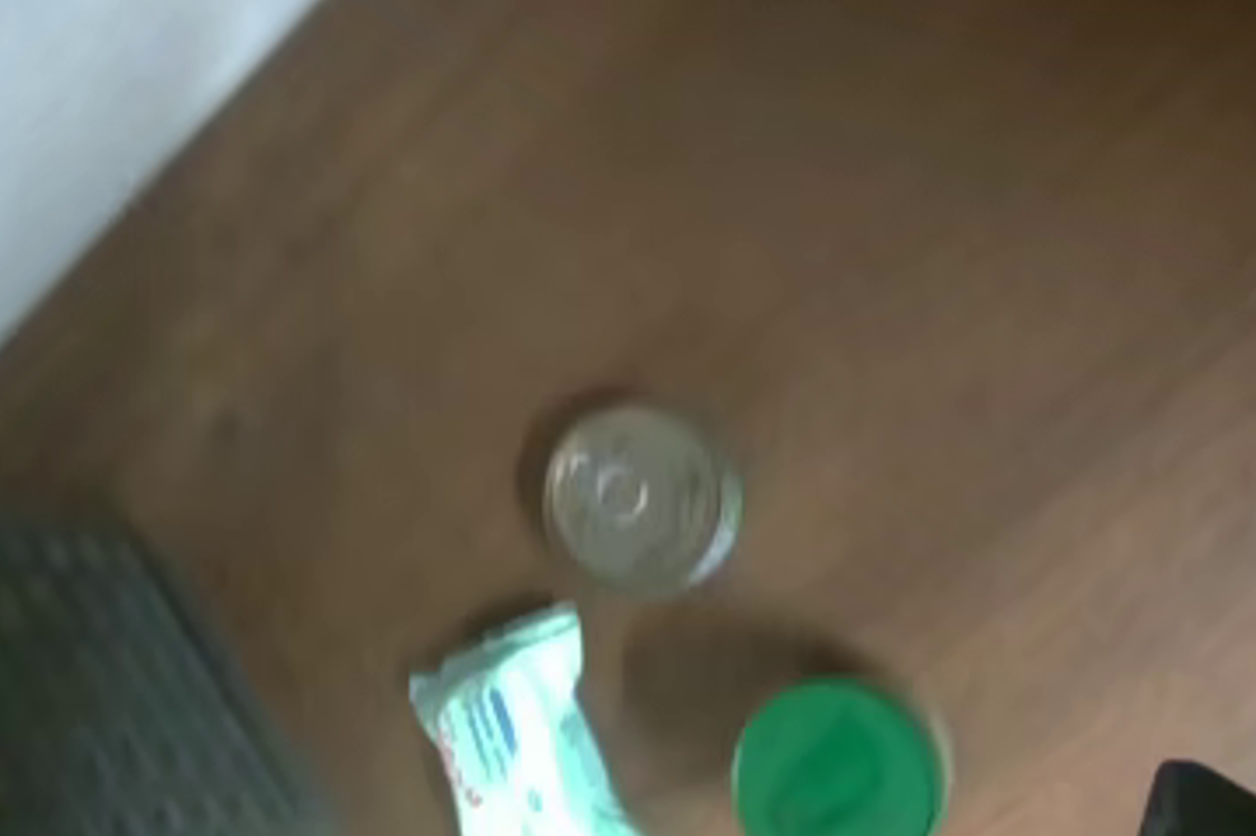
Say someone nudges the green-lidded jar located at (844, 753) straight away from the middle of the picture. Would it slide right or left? right
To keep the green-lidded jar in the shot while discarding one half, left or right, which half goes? left
